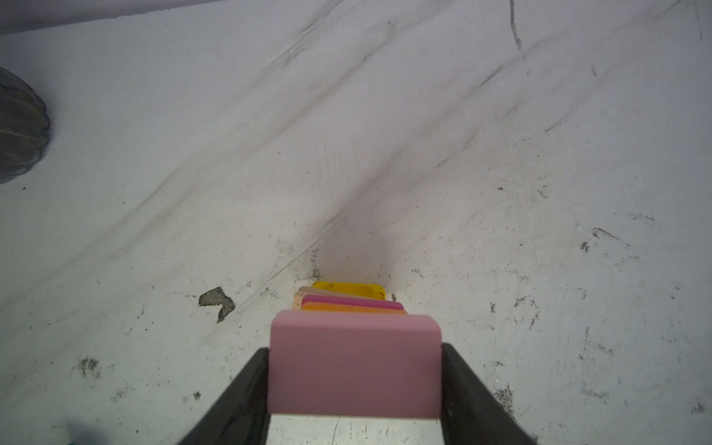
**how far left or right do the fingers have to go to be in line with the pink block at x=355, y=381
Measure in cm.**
0.2 cm right

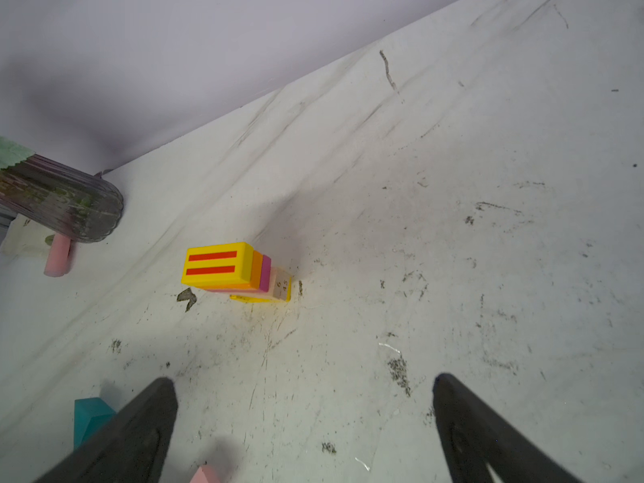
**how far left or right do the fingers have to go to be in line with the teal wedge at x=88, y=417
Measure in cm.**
23.1 cm left

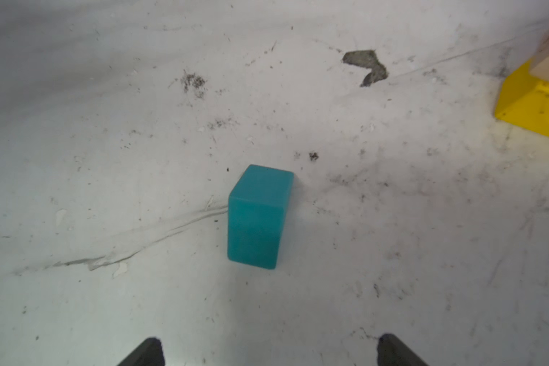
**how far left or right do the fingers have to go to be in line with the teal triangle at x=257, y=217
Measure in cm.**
0.3 cm left

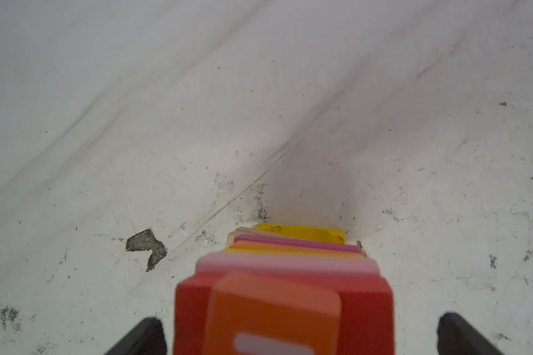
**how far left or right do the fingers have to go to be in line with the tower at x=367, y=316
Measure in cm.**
1.9 cm right

